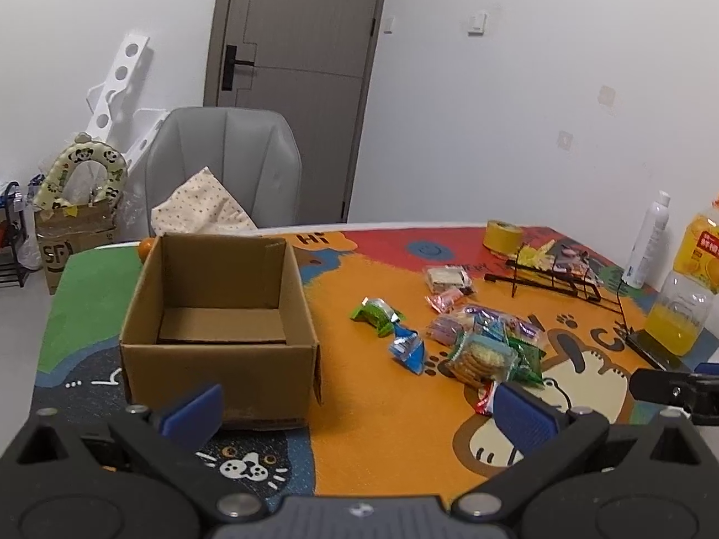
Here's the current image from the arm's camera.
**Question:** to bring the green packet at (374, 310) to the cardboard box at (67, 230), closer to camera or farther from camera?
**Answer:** farther

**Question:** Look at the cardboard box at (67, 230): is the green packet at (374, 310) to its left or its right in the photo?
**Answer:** right

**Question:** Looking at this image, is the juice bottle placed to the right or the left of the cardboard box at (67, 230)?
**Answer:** right

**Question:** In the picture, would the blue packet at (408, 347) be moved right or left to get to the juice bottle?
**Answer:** right

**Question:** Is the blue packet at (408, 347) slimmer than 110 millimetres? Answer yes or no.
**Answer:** yes

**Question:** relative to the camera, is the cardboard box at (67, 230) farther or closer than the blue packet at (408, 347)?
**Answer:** farther

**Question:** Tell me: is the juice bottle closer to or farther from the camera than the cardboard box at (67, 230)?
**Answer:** closer

